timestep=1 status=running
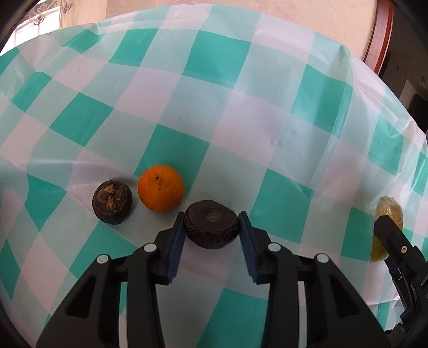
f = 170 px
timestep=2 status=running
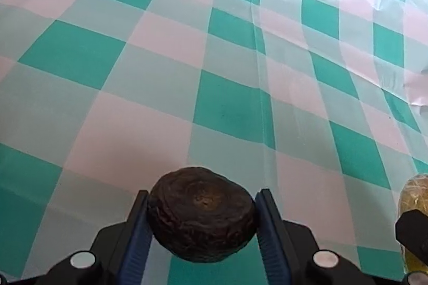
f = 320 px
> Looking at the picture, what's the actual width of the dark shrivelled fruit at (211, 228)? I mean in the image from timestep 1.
3.8cm
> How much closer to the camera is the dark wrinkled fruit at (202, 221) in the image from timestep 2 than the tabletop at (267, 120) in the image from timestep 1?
3.6cm
